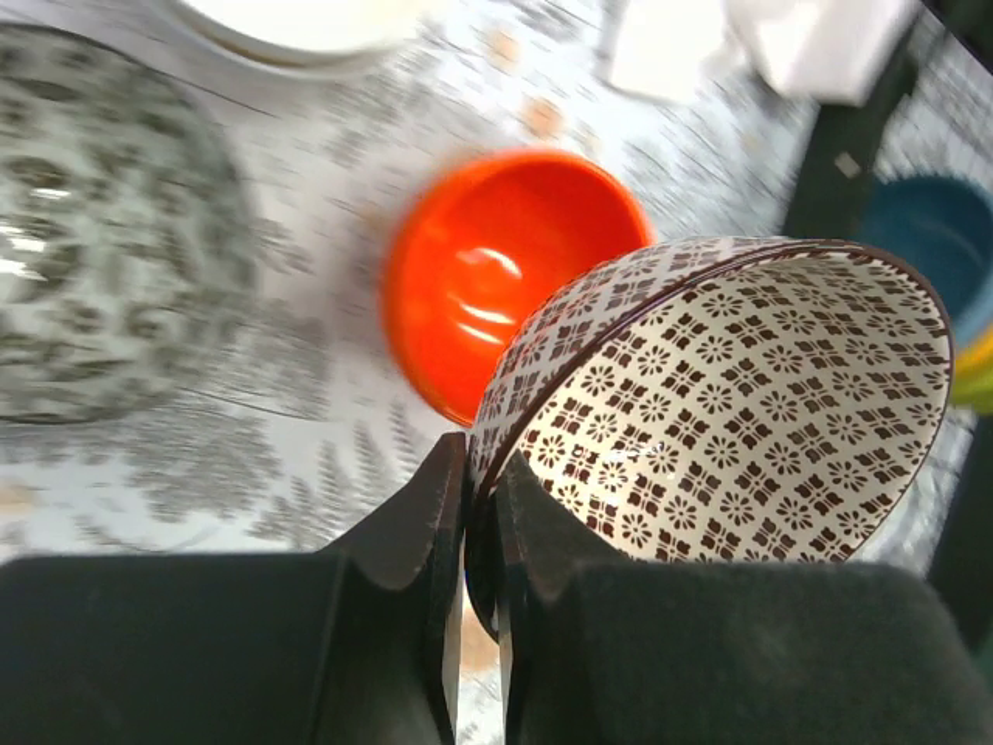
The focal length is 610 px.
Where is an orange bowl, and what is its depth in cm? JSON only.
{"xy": [515, 224], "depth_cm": 26.2}
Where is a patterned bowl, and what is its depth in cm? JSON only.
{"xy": [129, 244], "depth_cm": 22.9}
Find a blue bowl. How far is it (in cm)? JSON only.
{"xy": [933, 221], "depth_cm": 33.7}
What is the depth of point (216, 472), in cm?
26.2
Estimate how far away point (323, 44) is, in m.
0.18
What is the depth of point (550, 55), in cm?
30.4
